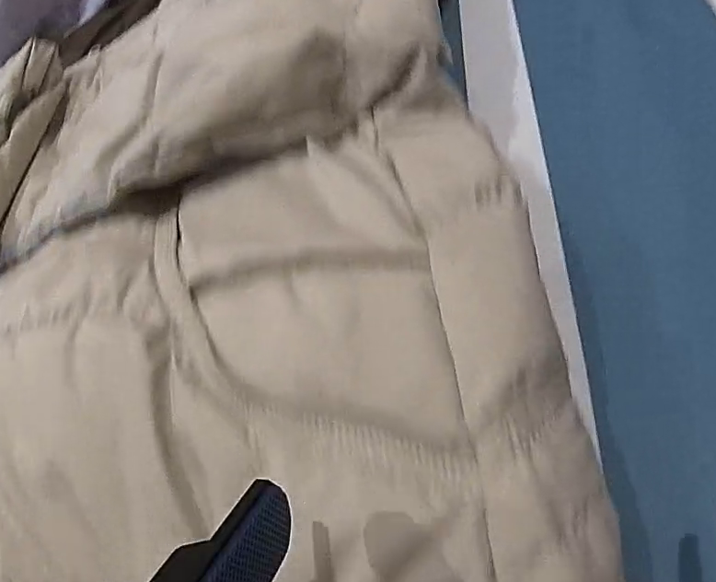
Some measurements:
### Looking at this photo, what's the depth of the jacket located at 231,327 in centimeters?
18.0

### Looking at this photo, what's the depth of point 359,66 in centimeters?
20.0

### Looking at this photo, what's the depth of point 590,230 in centimeters?
18.9

### Looking at this photo, what's the depth of point 585,134 in centimeters?
20.9

### Looking at this photo, what's the depth of point 93,355 in centimeters?
19.0

### Looking at this photo, what's the depth of point 500,215 in centimeters?
16.7

### Depth reading at point 512,271 in centimeters?
15.6

### How far into the scene is point 610,243, counting from the camera in centimeters?
18.4

